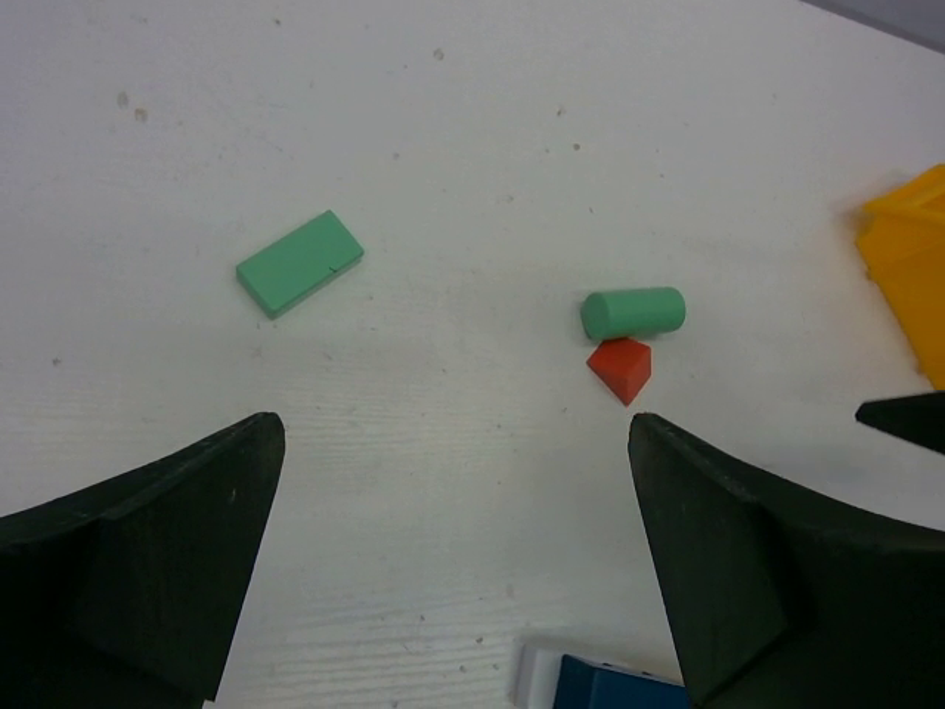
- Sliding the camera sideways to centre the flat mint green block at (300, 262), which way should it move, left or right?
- Left
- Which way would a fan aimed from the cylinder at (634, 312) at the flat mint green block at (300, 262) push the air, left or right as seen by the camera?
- Left
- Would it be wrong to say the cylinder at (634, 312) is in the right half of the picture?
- No
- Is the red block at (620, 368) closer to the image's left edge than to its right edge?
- No
